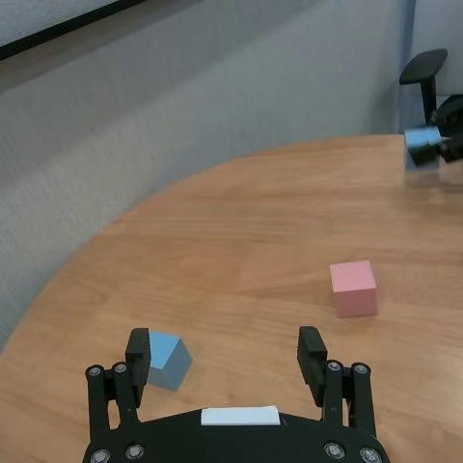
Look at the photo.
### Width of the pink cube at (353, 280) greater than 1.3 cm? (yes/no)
yes

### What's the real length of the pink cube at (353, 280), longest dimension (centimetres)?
My estimate is 4.1 cm.

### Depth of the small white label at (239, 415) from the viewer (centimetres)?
Roughly 11.4 cm from the viewpoint.

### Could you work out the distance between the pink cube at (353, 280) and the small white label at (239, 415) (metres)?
Roughly 0.199 m.

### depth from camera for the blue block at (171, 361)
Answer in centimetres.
That's 28.4 cm.

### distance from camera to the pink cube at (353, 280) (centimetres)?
Close to 28.3 cm.

